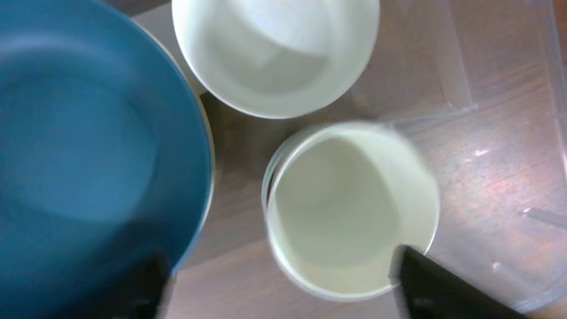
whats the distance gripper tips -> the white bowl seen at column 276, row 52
Straight-line range from the fingertips to the white bowl seen at column 276, row 52: 16.3 centimeters.
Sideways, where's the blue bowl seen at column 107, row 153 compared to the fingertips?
For the fingers to line up with the blue bowl seen at column 107, row 153, the hand should shift 12.9 centimeters left.
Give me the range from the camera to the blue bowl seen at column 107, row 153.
The distance between the lens and the blue bowl seen at column 107, row 153 is 20.9 centimeters.
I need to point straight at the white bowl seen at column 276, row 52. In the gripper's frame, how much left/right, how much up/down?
The alignment correction needed for the white bowl seen at column 276, row 52 in the tool frame is 0.5 centimeters left and 5.0 centimeters up.
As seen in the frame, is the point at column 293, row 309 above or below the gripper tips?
In the frame, the point at column 293, row 309 is below the gripper tips.
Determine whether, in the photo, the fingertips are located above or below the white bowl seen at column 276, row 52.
In the photo, the fingertips are below the white bowl seen at column 276, row 52.
